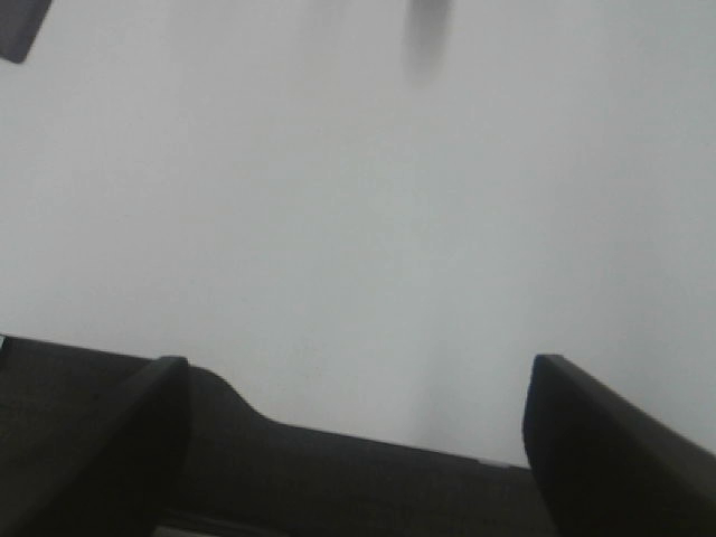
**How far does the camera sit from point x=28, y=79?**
41 centimeters.

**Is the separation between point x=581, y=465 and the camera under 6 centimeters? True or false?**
False.

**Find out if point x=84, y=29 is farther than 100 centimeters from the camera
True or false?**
False.

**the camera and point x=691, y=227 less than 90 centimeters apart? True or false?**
True.

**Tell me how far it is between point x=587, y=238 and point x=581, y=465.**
30 centimeters.

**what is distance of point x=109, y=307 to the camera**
36 centimeters.

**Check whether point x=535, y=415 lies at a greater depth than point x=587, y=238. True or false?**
False.

